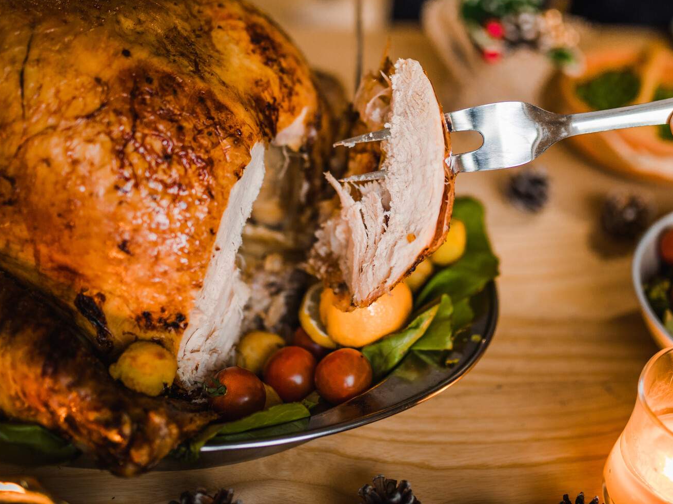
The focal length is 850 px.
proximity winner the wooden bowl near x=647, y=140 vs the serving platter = serving platter
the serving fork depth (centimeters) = 44
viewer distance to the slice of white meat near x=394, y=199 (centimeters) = 43
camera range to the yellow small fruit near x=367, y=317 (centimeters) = 46
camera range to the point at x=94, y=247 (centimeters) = 40
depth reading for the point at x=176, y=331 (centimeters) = 41
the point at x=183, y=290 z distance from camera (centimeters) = 41
